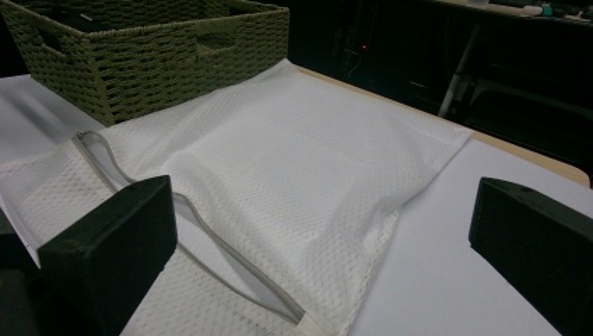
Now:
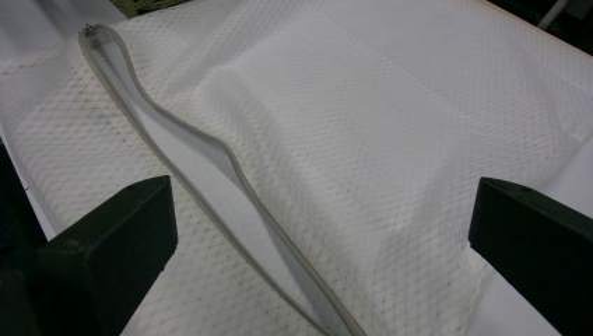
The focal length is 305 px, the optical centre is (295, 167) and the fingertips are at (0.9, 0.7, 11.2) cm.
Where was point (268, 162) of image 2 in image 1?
[218, 206]
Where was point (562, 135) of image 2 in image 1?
[424, 166]
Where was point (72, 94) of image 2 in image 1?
[68, 175]
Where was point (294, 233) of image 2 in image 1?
[240, 248]
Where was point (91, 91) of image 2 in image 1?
[83, 172]
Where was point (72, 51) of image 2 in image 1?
[68, 148]
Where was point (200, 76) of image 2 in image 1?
[164, 158]
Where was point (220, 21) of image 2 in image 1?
[178, 122]
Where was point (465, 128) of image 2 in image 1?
[358, 169]
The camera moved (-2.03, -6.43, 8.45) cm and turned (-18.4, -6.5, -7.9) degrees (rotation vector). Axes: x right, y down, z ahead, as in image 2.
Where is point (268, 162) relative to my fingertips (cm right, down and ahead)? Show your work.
In image 1: (218, 206)
Lens distortion: small
Corrected for the turn = (218, 206) rotated by (18.4, 6.5, 7.9) degrees = (255, 99)
Parallax in y = 99 − 162 = -63 px
Pixels from centre = 99 − 167 = -68 px
Depth = (focal length × move down − pixels from centre × move ahead) ÷ parallax = (305 × (-6.43) − (-68) × 8.45) ÷ (-63) = (-1961.15 − (-574.6)) ÷ (-63) = -1386.55 ÷ (-63) = 22.0 cm
Right of the camera = (x − centre x) × depth ÷ focal length = (268 − 295) × 22.0 ÷ 305 = -1.9 cm
Down from the camera = (y − centre y) × depth ÷ focal length = (162 − 167) × 22.0 ÷ 305 = -0.4 cm
Offset = (right, down, depth) − fingertips = (-1.9, -0.4, 22.0) − (0.9, 0.7, 11.2) = (-2.8, -1.1, 10.8) cm
Between the fingers? no
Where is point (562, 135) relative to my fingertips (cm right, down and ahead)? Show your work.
In image 1: (424, 166)
Lens distortion: small
Corrected for the turn = (424, 166) rotated by (18.4, 6.5, 7.9) degrees = (480, 84)
Parallax in x = 480 − 562 = -82 px
Pixels from centre = 480 − 295 = 185 px
Depth = (focal length × move right − pixels from centre × move ahead) ÷ parallax = (305 × (-2.03) − 185 × 8.45) ÷ (-82) = (-619.15 − 1563.25) ÷ (-82) = -2182.4 ÷ (-82) = 26.6 cm
Right of the camera ≈ 23.5 cm
Down from the camera ≈ -2.9 cm
Offset = (right, down, depth) − fingertips = (23.5, -2.9, 26.6) − (0.9, 0.7, 11.2) = (22.6, -3.6, 15.4) cm
Between the fingers? no
